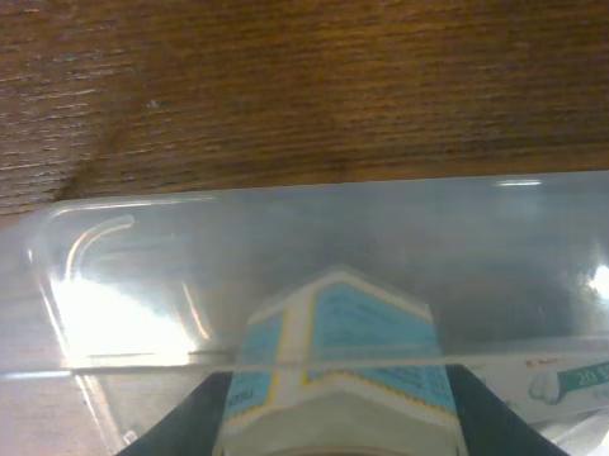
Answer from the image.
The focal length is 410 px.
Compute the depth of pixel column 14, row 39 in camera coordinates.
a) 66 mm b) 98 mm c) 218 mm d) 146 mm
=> b
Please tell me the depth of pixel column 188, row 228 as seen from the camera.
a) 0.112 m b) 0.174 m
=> a
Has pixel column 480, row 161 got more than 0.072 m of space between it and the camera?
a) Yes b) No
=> a
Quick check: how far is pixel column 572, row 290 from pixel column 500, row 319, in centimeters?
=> 2.1 cm
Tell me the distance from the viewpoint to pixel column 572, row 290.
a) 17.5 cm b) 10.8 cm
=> b
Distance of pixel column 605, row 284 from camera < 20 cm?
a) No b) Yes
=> b
